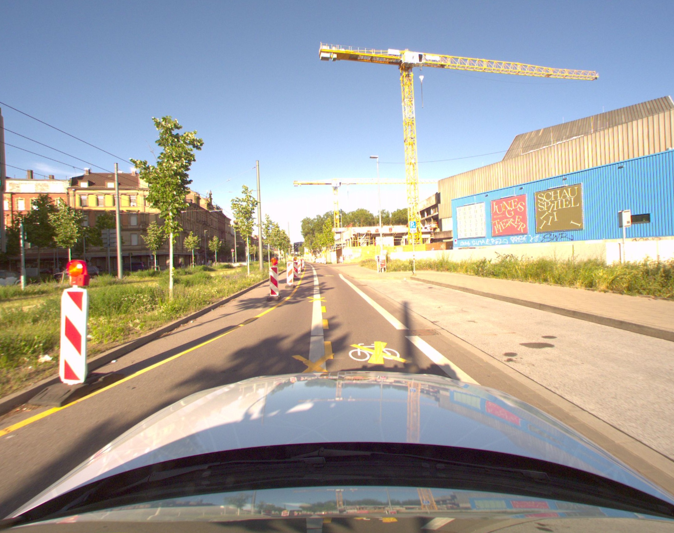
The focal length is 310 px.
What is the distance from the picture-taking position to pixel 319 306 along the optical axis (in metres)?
9.35

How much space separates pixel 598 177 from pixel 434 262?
774 inches

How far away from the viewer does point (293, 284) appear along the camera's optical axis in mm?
15488

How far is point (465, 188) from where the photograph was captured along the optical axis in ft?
209

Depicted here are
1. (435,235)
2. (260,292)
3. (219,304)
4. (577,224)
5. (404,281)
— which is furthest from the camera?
(435,235)

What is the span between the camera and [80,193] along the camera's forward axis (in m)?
59.5

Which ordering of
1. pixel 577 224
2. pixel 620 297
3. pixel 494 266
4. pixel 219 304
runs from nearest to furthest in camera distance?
pixel 620 297 → pixel 219 304 → pixel 494 266 → pixel 577 224

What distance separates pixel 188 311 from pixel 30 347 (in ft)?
11.0

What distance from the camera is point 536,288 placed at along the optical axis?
9.55 m

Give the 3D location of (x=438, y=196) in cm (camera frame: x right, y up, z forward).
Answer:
(2499, 1690, 7501)

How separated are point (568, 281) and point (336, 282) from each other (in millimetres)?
10784

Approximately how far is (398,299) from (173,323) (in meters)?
6.76

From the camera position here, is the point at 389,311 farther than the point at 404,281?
No

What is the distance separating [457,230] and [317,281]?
1194 inches

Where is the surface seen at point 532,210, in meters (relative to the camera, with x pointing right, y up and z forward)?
(21.33, 6.01, 33.06)

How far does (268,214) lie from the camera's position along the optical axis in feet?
106

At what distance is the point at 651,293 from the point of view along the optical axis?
7346mm

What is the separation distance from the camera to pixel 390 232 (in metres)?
71.7

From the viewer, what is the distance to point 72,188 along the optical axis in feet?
193

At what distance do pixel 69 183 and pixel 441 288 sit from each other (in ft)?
247

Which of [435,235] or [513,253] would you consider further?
[435,235]

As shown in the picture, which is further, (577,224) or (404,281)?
(577,224)

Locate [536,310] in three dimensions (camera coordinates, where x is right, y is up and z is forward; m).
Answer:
(4.75, -1.02, 7.35)
